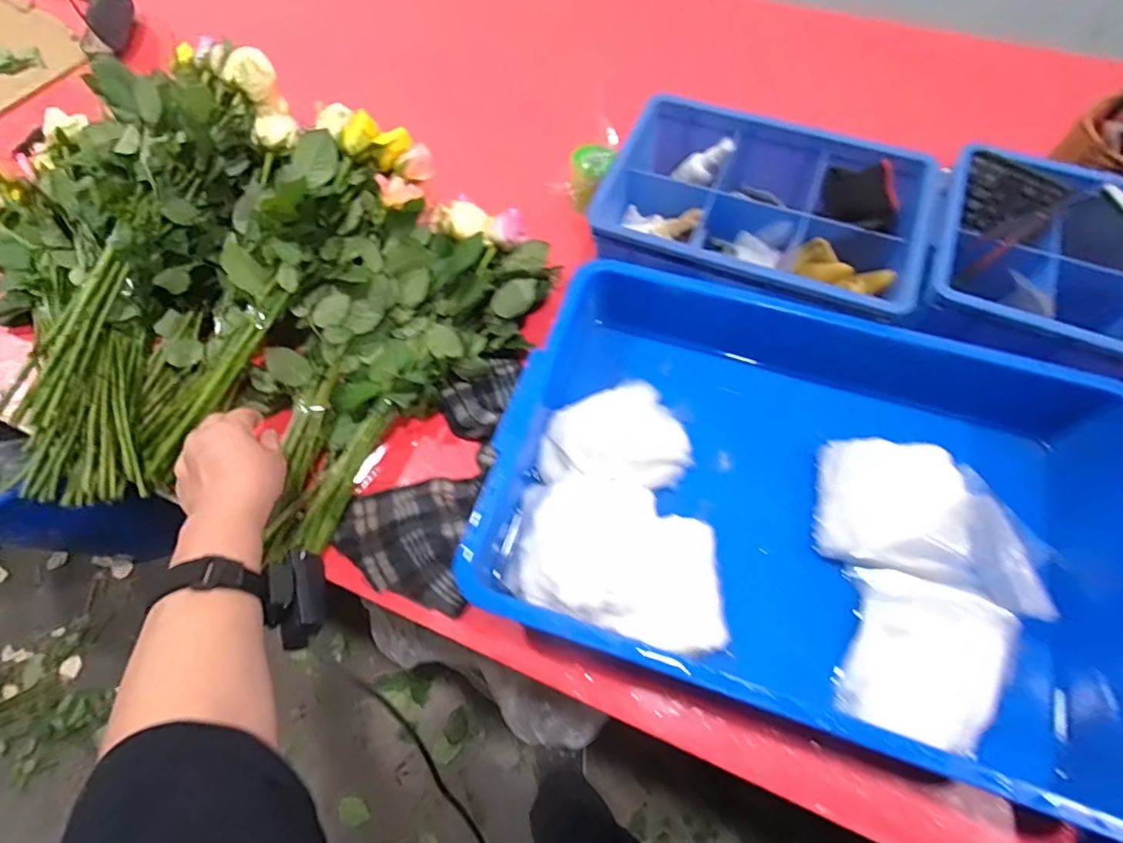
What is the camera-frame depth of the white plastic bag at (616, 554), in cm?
53.2
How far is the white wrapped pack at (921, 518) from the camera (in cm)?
52.2
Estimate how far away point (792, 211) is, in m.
0.610
